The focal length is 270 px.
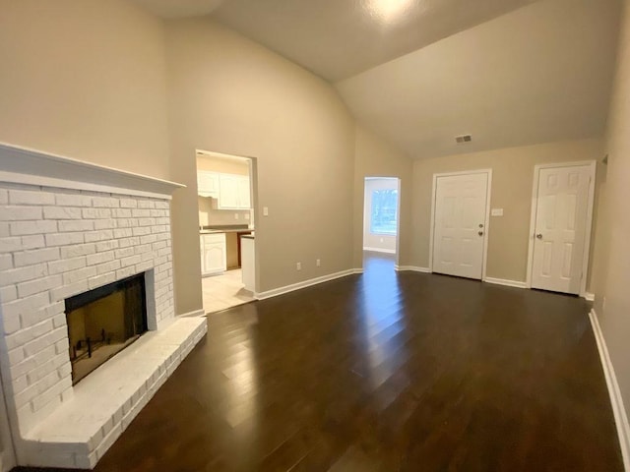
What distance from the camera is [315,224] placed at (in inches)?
177

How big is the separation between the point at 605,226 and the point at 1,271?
4.78 meters

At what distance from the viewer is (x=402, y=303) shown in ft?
12.0

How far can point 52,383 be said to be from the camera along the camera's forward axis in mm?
1470

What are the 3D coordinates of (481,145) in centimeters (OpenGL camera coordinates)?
(284, 155, -457)

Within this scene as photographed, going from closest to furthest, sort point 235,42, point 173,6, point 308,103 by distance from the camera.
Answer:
point 173,6
point 235,42
point 308,103

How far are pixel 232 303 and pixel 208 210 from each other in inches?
107

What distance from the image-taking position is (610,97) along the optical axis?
3.08 meters

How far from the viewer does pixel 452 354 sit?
7.73 ft

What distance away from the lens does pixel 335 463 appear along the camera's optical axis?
133cm

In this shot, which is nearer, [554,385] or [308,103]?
[554,385]

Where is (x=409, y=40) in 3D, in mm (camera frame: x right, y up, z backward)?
(1140, 2346, -3227)

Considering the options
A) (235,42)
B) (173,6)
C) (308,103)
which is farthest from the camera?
(308,103)

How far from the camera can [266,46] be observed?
354 cm

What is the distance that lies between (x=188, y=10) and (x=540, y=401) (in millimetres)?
4399

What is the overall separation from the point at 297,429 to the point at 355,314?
1839 millimetres

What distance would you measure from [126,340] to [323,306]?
2.13m

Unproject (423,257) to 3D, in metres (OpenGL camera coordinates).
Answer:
(2.25, -0.44, -5.57)

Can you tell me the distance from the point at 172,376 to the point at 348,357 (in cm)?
140

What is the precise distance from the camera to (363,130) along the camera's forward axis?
16.8ft

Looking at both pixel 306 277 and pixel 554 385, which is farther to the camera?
pixel 306 277

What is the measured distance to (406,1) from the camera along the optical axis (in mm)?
2609
